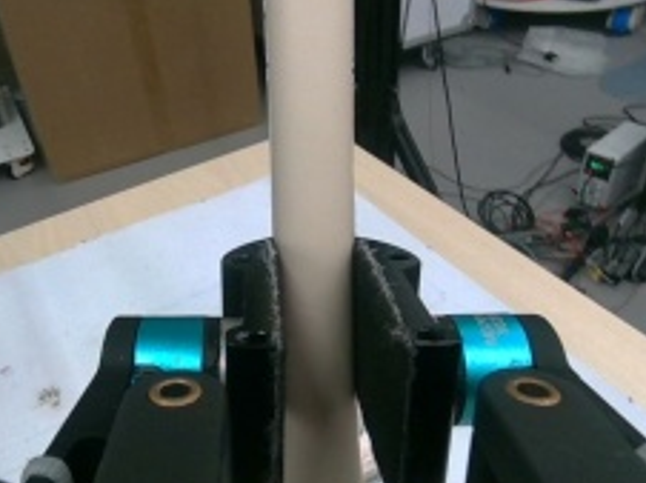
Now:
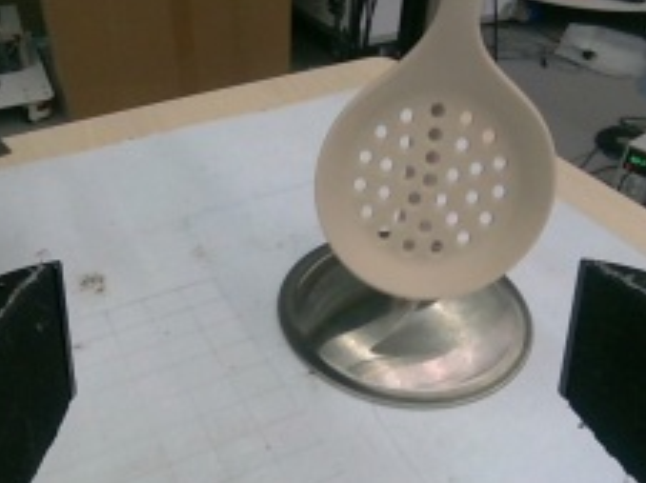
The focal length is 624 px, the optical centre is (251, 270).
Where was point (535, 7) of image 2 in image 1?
[495, 13]
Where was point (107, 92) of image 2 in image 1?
[84, 143]
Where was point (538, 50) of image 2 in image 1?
[501, 56]
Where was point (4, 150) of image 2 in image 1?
out of view
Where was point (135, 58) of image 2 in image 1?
[109, 108]
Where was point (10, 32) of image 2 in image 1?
out of view
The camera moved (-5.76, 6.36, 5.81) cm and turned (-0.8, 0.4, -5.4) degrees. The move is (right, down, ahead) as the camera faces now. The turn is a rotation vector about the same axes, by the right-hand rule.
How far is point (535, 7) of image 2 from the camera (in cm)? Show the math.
Match in image 1: (495, 13)
Lens distortion: small
Corrected for the turn = (495, 13) rotated by (0.8, -0.4, 5.4) degrees = (515, 28)
Parallax in y = 28 - 7 = 21 px
Pixels from centre = 28 - 270 = -242 px
Depth = (focal length * move down - pixels from centre * move ahead) / parallax = (624 * 6.36 - (-242) * 5.81) / 21 = (3968.64 - (-1406.02)) / 21 = 5374.66 / 21 = 255.9 cm
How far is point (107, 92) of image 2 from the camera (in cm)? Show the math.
Match in image 1: (84, 143)
Lens distortion: small
Corrected for the turn = (84, 143) rotated by (0.8, -0.4, 5.4) degrees = (92, 118)
Parallax in y = 118 - 92 = 26 px
Pixels from centre = 118 - 270 = -152 px
Depth = (focal length * move down - pixels from centre * move ahead) / parallax = (624 * 6.36 - (-152) * 5.81) / 26 = (3968.64 - (-883.12)) / 26 = 4851.76 / 26 = 186.6 cm
